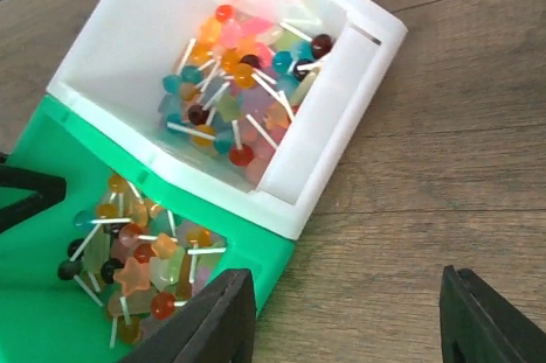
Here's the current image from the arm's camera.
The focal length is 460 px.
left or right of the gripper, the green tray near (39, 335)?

left

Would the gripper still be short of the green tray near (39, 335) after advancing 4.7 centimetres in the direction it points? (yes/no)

yes

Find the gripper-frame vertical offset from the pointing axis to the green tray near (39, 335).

down 13.4 centimetres

